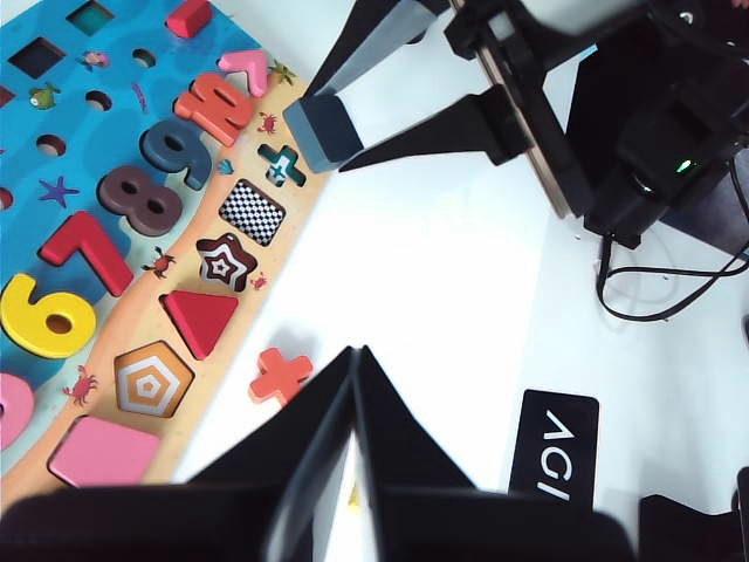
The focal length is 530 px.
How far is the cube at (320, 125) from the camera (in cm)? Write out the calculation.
Real span: about 2.9 cm
Edges: (307, 98), (340, 164)
Apparent span = sqrt((340 - 307)^2 + (164 - 98)^2) = 74 px
Distance from the camera = focal length * real span / apparent span = 530 * 2.9 / 74 = 20.8 cm
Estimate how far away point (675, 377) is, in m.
0.399
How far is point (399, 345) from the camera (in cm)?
30.2
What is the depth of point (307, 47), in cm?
37.2
